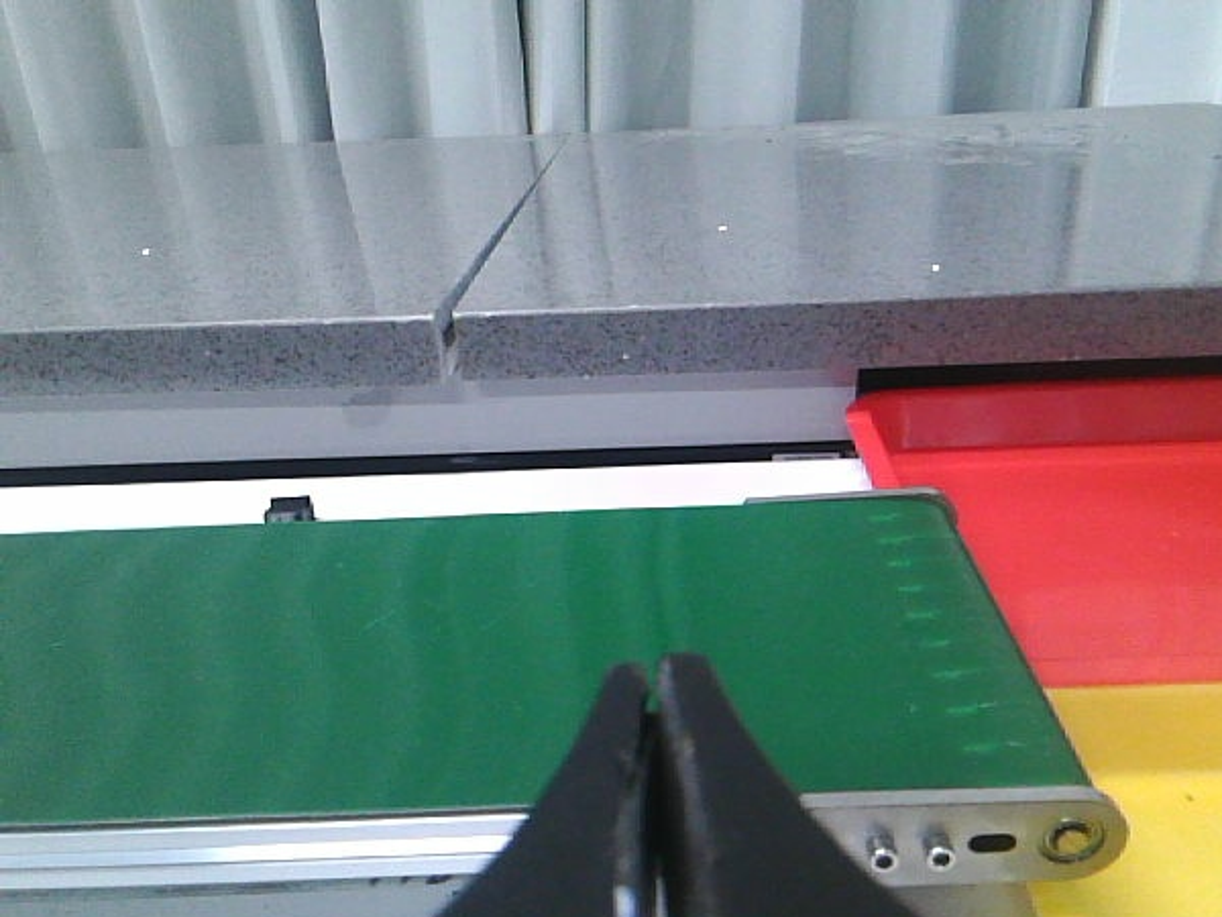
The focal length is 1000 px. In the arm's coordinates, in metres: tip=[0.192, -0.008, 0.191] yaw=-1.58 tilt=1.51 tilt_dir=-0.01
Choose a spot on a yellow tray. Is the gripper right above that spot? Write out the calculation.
Yellow tray: at (1202, 816)
Going straight down, the gripper lands: below the picture
Gap right in the picture ≈ 0.170 m
Gap up in the picture ≈ 0.160 m
Picture right, in the arm's axes = (cos(yaw), sin(yaw)) = (cos(-1.58), sin(-1.58)) = (-0.009, -1.000)
Picture up, in the arm's axes = (-sin(yaw), cos(yaw)) = (1.000, -0.009)
Move = gap right × picture right + gap up × picture up = 0.170 × (-0.009, -1.000) + 0.160 × (1.000, -0.009) = (0.158, -0.171) m
New position = tip + move = (0.192, -0.008) + (0.158, -0.171) = (0.350, -0.179) m
Distance to move = √(0.158² + (-0.171)²) = 0.233 m
Lined up (within 0.02 m)? 0.233 ≥ 0.02, so no
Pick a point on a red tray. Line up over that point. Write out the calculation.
Red tray: at (1141, 530)
Going straight down, the gripper lands: below the picture
Gap right in the picture ≈ 0.225 m
Gap up in the picture ≈ 0.335 m
Picture right, in the arm's axes = (cos(yaw), sin(yaw)) = (cos(-1.58), sin(-1.58)) = (-0.009, -1.000)
Picture up, in the arm's axes = (-sin(yaw), cos(yaw)) = (1.000, -0.009)
Move = gap right × picture right + gap up × picture up = 0.225 × (-0.009, -1.000) + 0.335 × (1.000, -0.009) = (0.333, -0.228) m
New position = tip + move = (0.192, -0.008) + (0.333, -0.228) = (0.525, -0.236) m
Distance to move = √(0.333² + (-0.228)²) = 0.404 m
Lined up already (within 0.02 m)? 0.404 ≥ 0.02, so no
